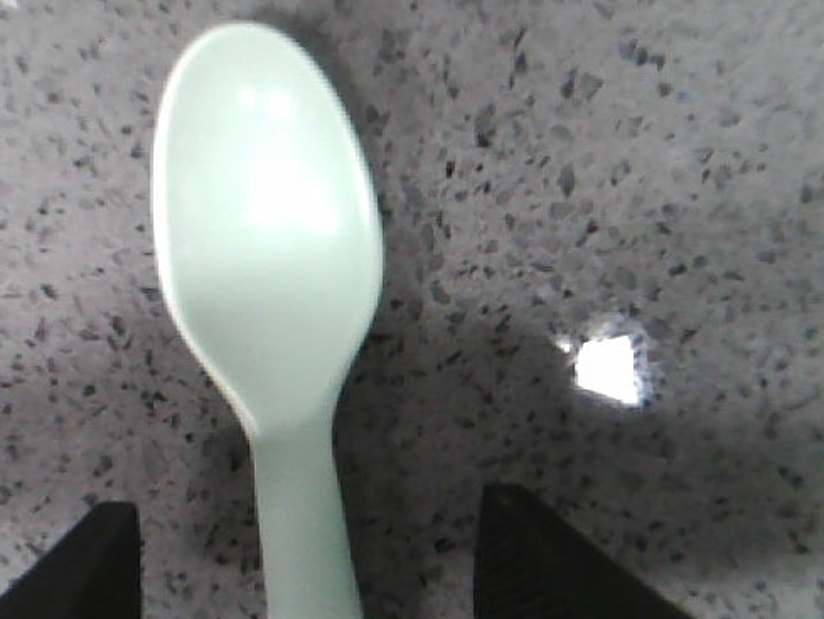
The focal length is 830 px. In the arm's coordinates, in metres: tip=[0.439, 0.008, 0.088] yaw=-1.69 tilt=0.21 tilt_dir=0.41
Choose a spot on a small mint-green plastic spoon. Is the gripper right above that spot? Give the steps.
Small mint-green plastic spoon: at (268, 243)
Going straight down, the gripper lands at: (311, 517)
Error right in the image ~ -0.008 m
Error up in the image ~ 0.042 m
Image right, in the arm's axes = (cos(yaw), sin(yaw)) = (cos(-1.69), sin(-1.69)) = (-0.119, -0.993)
Image up, in the arm's axes = (-sin(yaw), cos(yaw)) = (0.993, -0.119)
Move = error right * image right + error up * image up = -0.008 * (-0.119, -0.993) + 0.042 * (0.993, -0.119) = (0.043, 0.003) m
New position = tip + move = (0.439, 0.008) + (0.043, 0.003) = (0.482, 0.011) m
Distance to move = sqrt(0.043**2 + 0.003**2) = 0.043 m
Lined up (within 0.02 m)? 0.043 >= 0.02, so no
